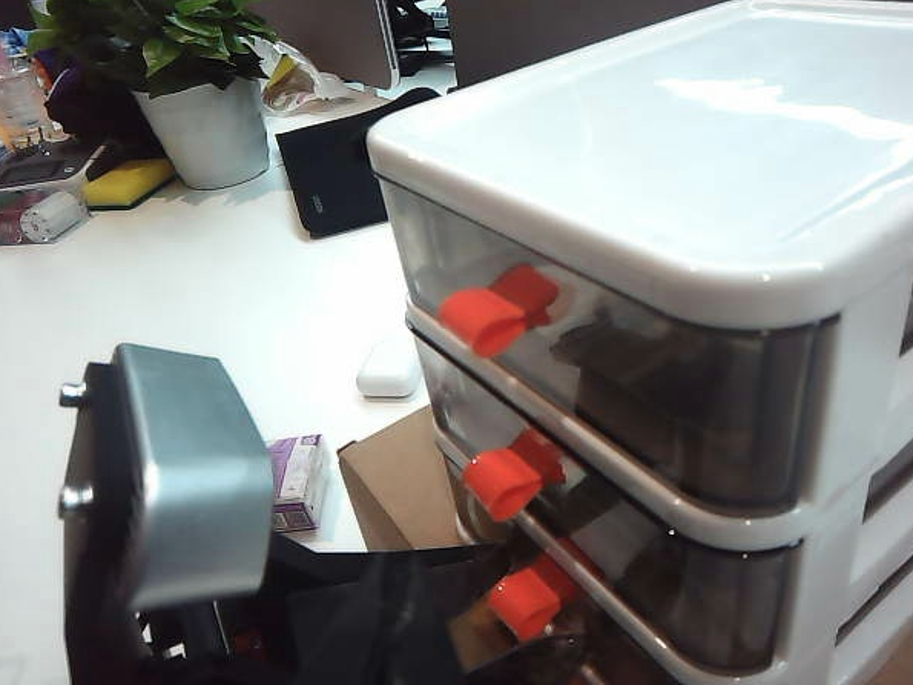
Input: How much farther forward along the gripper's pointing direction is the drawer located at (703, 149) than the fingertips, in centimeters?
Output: 8.2 centimeters.
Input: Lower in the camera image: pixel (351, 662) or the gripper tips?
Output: Pixel (351, 662).
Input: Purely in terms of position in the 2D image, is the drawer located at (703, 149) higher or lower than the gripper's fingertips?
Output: Higher.
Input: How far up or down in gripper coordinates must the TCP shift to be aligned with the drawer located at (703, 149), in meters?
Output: Up: 0.034 meters.
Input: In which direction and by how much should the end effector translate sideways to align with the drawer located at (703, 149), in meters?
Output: Right: 0.057 meters.
